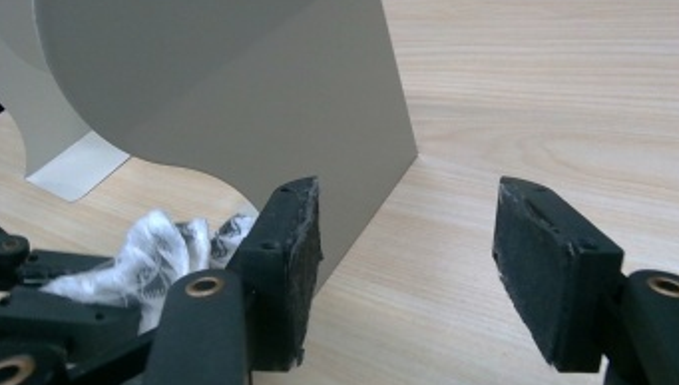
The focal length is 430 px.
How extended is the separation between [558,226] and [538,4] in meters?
0.35

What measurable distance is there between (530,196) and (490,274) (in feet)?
0.39

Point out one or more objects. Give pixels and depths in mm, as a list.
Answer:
- cloth [162, 246]: 157 mm

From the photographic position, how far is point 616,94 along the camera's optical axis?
0.825 ft

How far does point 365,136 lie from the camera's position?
21.9 centimetres

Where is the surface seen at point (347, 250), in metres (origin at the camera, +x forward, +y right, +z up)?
(0.229, 0.005, -0.030)

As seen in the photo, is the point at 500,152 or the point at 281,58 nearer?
the point at 281,58

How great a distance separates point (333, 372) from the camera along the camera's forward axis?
185mm

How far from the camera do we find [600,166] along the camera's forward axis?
21.7 cm

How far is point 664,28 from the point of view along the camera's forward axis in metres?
0.28

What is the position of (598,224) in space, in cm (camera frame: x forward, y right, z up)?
(19.5, 12.2, -1.5)

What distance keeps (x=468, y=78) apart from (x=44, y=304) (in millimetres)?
275

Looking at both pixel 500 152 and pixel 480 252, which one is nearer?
pixel 480 252

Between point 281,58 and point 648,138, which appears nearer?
point 281,58

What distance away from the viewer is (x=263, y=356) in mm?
76

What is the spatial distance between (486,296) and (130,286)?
0.463ft

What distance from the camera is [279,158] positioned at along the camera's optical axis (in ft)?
0.58

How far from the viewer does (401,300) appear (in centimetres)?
19.9
